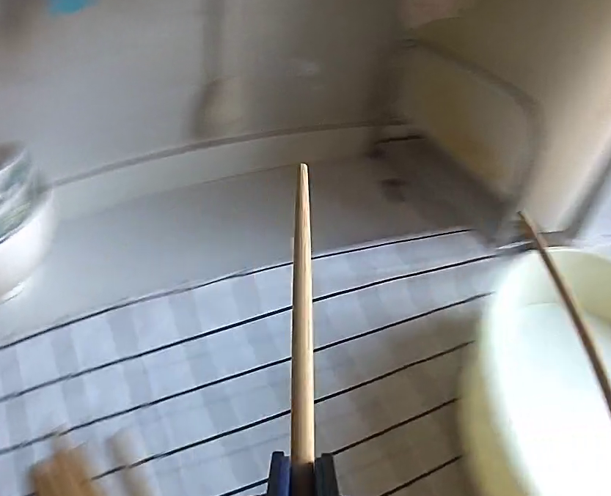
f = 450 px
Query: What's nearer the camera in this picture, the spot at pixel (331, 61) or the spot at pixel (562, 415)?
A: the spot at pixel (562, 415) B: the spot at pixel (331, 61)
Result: A: the spot at pixel (562, 415)
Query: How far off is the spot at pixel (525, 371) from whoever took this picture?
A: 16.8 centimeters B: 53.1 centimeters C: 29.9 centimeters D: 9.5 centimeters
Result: C: 29.9 centimeters
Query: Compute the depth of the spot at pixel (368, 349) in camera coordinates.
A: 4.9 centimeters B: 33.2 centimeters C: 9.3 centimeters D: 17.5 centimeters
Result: B: 33.2 centimeters
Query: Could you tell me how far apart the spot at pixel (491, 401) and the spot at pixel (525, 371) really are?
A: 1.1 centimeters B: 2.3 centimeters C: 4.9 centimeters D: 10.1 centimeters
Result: D: 10.1 centimeters
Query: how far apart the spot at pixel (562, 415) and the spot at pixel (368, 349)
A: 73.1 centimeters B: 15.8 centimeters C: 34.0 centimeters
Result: B: 15.8 centimeters
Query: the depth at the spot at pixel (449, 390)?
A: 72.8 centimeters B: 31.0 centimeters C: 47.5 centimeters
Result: B: 31.0 centimeters
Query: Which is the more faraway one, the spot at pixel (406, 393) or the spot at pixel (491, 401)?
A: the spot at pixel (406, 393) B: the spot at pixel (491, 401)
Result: A: the spot at pixel (406, 393)
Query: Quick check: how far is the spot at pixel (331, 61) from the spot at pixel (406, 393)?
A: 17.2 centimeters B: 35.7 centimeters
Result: B: 35.7 centimeters
